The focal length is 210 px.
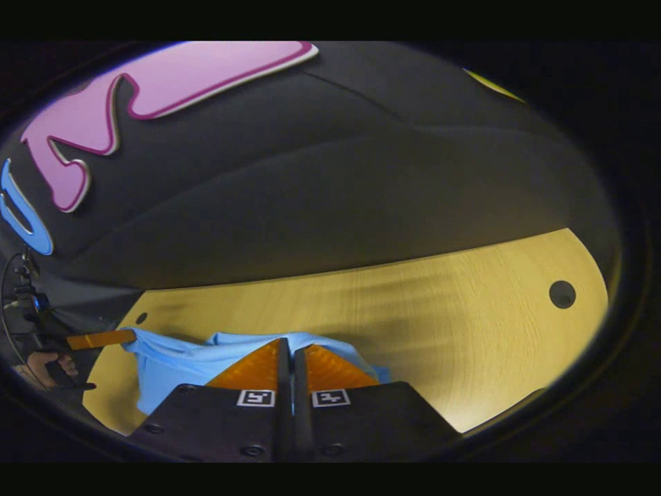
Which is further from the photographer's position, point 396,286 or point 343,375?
point 396,286

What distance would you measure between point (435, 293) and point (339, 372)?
0.776 feet

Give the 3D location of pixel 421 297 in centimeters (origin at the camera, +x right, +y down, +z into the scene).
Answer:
(13.6, 7.7, 27.3)

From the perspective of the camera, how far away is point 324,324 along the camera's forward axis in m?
0.28

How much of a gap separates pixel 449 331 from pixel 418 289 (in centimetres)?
9.2

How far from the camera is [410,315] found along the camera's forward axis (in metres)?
0.26

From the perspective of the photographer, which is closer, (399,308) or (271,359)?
(271,359)

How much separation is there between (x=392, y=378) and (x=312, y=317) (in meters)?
0.16

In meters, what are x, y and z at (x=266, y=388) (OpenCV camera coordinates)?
(-0.025, 0.072, 0.070)

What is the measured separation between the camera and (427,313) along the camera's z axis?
24.9 cm

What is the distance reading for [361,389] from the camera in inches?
2.65

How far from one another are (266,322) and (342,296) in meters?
0.13

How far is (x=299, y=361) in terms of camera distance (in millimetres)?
103

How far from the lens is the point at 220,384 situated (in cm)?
6.6

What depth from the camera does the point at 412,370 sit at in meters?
0.19

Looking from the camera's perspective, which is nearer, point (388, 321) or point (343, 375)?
point (343, 375)

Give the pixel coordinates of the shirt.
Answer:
(171,365)

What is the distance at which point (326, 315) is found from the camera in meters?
0.30
